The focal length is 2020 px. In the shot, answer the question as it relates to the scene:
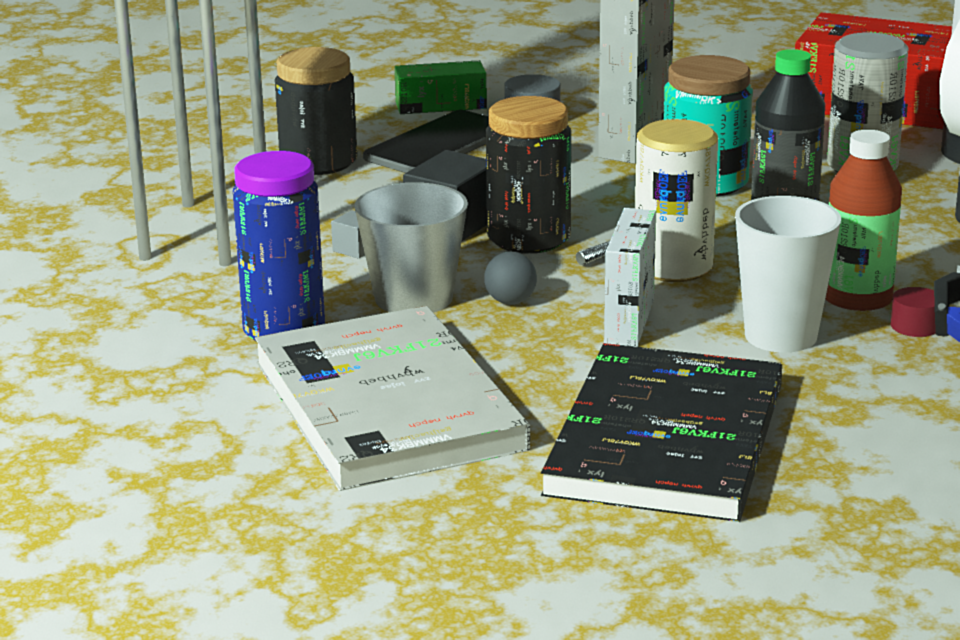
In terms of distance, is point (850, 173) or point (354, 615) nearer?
point (354, 615)

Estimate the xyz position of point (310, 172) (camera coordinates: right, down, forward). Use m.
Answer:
(-0.129, -0.112, 1.532)

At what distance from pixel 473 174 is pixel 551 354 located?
24.9 cm

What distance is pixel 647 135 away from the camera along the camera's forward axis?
5.382ft

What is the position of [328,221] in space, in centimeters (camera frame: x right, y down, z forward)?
(-13.5, -8.8, 179.8)

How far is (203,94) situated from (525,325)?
0.64 m

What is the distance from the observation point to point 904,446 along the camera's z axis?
142.7 centimetres

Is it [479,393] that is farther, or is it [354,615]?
[479,393]

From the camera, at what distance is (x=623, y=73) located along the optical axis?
187.7 cm

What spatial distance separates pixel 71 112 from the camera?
2.06m

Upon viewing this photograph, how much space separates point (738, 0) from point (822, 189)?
1.887 ft

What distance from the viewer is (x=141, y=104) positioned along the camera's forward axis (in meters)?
2.08

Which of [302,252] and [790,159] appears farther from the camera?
[790,159]

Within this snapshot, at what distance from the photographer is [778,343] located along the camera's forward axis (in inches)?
61.23

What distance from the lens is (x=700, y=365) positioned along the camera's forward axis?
4.925 feet

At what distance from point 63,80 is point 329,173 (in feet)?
1.33

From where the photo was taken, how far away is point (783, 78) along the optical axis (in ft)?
5.72
